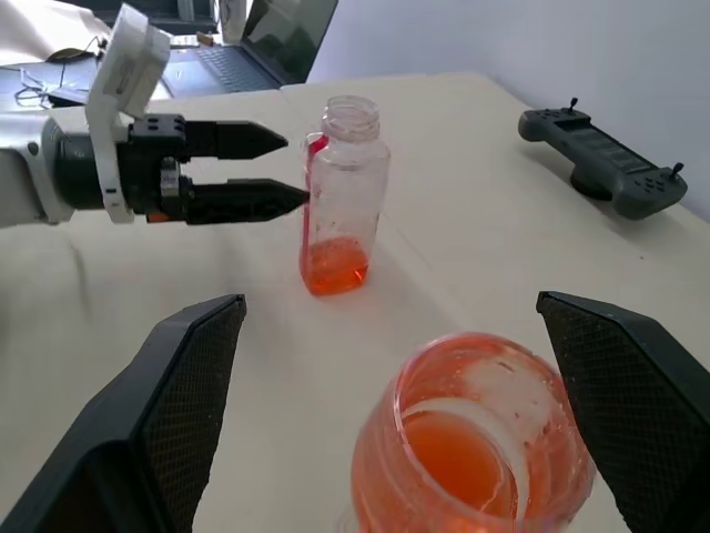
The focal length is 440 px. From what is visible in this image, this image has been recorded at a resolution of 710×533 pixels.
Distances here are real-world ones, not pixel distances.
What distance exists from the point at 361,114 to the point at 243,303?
207mm

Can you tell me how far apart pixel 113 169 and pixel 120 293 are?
0.130 meters

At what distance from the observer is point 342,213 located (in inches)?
12.15

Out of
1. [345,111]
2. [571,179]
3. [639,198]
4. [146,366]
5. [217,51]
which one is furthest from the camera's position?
[217,51]

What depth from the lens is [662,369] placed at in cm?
6.4

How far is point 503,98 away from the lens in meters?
0.727

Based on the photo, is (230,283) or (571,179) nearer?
(230,283)

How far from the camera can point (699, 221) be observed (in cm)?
52.6

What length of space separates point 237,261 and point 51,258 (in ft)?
0.503

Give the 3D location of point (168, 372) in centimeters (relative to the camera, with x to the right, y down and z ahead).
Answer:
(-2.7, 1.6, 6.5)

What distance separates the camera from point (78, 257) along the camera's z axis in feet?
1.207

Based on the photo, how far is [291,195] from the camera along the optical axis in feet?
0.932

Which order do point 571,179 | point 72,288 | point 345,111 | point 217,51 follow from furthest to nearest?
point 217,51
point 571,179
point 72,288
point 345,111

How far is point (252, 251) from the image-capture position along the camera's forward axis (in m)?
0.396

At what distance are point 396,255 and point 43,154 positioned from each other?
28.3 cm

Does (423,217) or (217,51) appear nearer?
(423,217)

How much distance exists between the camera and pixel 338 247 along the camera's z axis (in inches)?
13.00

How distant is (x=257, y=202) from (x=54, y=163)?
4.68 inches

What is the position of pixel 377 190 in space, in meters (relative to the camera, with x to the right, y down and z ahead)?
(0.020, -0.053, 0.307)

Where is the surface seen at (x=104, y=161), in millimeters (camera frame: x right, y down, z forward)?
(-139, -60, 248)

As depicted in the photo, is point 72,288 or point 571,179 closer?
point 72,288

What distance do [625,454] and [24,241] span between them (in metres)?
0.448

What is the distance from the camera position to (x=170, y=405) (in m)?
0.063
